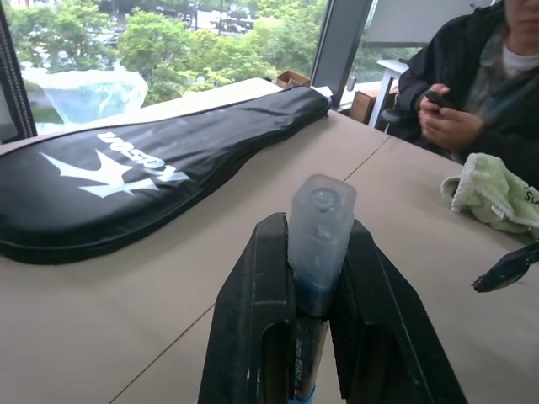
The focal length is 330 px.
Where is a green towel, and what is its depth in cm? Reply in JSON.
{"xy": [489, 191], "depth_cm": 51.2}
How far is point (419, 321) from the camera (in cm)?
6.0
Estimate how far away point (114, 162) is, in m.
0.393
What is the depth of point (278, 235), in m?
0.077
